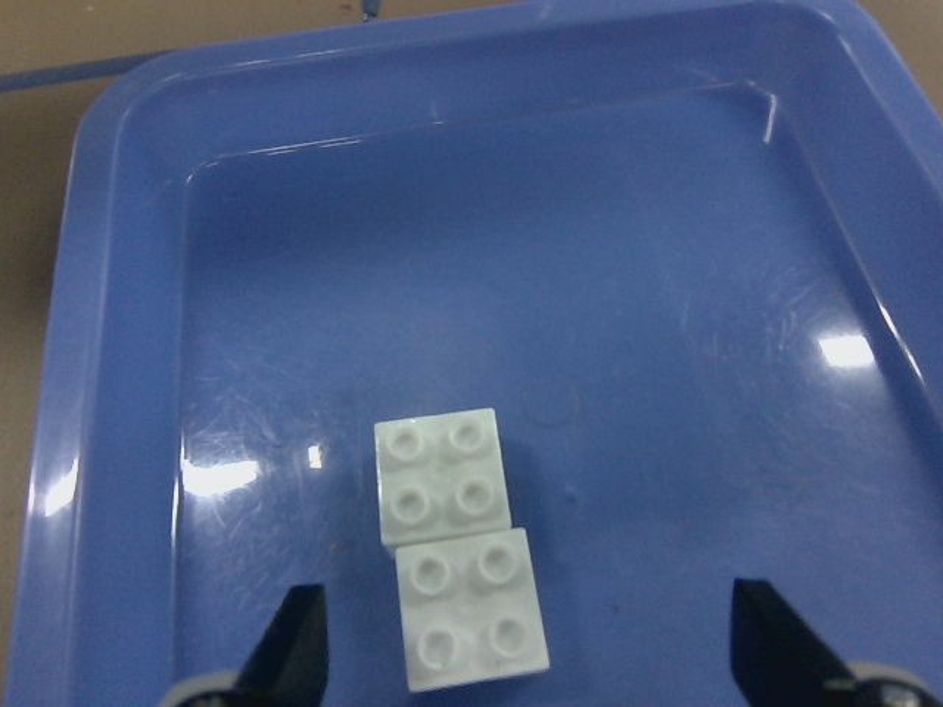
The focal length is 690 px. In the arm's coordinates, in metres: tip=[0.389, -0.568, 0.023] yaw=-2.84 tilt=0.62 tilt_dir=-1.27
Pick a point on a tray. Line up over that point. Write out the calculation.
Tray: at (640, 229)
Spot straight below the gripper: (524, 600)
Error right in the image ≈ 0.045 m
Error up in the image ≈ 0.121 m
Image right, in the arm's axes = (cos(yaw), sin(yaw)) = (cos(-2.84), sin(-2.84)) = (-0.955, -0.297)
Image up, in the arm's axes = (-sin(yaw), cos(yaw)) = (0.297, -0.955)
Move = error right * image right + error up * image up = 0.045 * (-0.955, -0.297) + 0.121 * (0.297, -0.955) = (-0.007, -0.129) m
Target = tip + move = (0.389, -0.568) + (-0.007, -0.129) = (0.382, -0.697) m
Length of the move = sqrt((-0.007)^2 + (-0.129)^2) = 0.129 m
Lined up before moving (within 0.02 m)? 0.129 >= 0.02, so no
